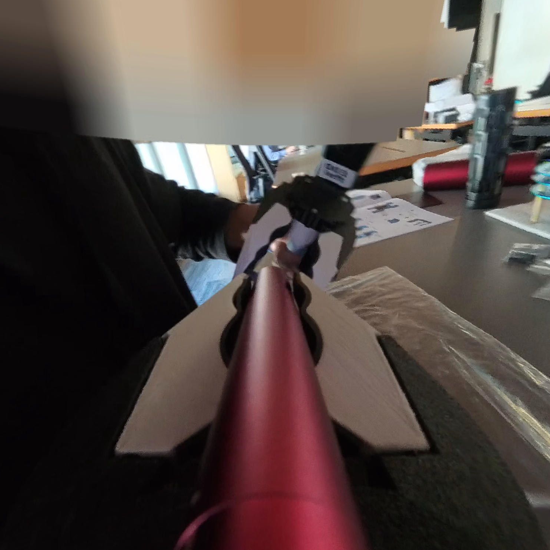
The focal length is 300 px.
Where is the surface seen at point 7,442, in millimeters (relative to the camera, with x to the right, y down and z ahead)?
(-138, 87, 145)

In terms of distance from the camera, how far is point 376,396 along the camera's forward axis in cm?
7.1

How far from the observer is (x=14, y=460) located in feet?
0.481

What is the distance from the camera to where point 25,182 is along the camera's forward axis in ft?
0.655

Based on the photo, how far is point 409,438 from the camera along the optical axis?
6.1 centimetres

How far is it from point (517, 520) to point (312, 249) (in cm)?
25.9

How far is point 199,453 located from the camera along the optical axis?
61 millimetres

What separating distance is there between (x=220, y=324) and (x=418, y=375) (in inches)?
2.39

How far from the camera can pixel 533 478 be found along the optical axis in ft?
0.519

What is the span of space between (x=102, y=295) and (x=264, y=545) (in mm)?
236

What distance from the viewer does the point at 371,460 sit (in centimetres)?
5.8

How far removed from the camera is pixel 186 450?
60 mm

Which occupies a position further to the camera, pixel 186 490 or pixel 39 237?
pixel 39 237

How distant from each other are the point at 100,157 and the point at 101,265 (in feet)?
0.326

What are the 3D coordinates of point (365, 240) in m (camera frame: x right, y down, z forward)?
(0.162, -0.057, 0.539)

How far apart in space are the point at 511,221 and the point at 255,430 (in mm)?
572

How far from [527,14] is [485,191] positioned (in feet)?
23.285

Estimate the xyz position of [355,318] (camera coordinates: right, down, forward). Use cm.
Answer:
(2.8, 1.6, 10.1)

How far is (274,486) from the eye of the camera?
43 mm
